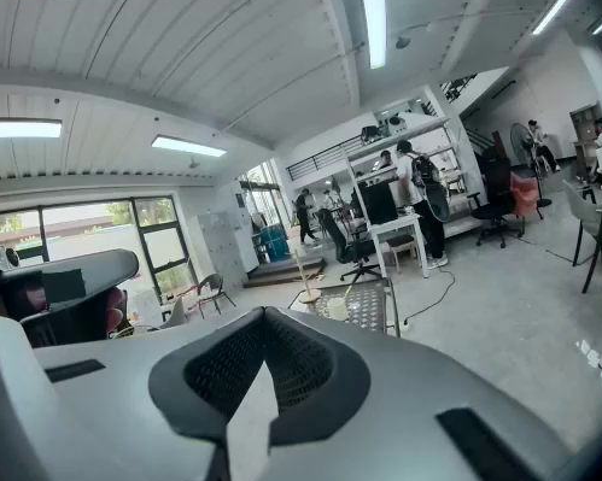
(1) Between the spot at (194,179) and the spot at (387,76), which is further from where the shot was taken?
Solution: spot at (194,179)
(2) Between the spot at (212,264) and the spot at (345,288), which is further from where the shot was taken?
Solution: spot at (212,264)
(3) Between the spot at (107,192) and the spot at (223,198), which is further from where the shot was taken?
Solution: spot at (223,198)
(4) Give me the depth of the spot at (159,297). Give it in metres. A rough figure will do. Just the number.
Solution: 2.8
